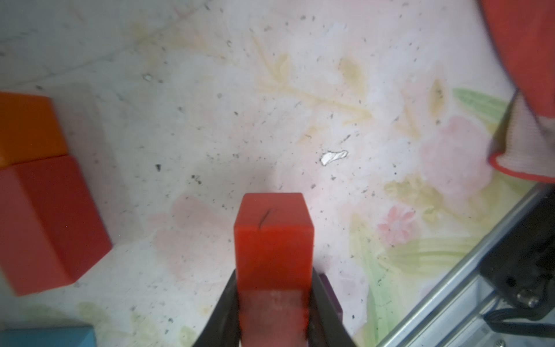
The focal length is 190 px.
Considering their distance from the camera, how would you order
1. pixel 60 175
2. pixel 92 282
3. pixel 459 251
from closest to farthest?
pixel 60 175 → pixel 92 282 → pixel 459 251

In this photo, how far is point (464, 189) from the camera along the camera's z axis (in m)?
0.14

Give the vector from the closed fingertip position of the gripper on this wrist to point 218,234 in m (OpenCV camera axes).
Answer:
(-0.037, -0.010, 0.034)

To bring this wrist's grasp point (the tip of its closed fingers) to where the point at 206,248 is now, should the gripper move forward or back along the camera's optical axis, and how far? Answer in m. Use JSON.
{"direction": "forward", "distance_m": 0.035}

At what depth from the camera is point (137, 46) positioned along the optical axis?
10.2cm

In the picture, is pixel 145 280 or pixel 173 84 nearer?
pixel 173 84

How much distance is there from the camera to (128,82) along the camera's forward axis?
10.6 cm

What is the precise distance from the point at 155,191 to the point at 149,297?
2.86 inches

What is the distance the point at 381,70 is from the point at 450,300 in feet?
0.60

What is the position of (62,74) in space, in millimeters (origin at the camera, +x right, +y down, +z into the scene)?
(-111, -47, 102)

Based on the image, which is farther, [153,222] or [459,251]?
[459,251]

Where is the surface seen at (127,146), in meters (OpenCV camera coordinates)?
(-0.085, -0.013, 0.112)

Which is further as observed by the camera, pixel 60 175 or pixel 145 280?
pixel 145 280

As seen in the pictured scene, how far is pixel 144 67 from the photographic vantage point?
0.10m

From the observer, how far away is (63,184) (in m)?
0.10

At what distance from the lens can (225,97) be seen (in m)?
0.11

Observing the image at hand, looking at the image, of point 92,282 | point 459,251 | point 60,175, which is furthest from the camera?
point 459,251

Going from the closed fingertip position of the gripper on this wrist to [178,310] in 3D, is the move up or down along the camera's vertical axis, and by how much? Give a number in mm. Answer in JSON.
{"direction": "down", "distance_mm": 44}

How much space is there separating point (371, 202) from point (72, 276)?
0.578 ft

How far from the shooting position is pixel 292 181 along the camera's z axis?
0.415 ft

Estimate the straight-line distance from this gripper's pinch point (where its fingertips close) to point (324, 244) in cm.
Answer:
5.7

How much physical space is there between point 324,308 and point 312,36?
0.12 m

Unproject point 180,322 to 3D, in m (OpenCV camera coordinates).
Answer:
(-0.068, 0.104, 0.141)

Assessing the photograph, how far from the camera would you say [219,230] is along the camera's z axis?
129mm

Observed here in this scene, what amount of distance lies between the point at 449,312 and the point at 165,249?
0.755 feet

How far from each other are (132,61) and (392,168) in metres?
0.17

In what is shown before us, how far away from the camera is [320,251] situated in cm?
14.0
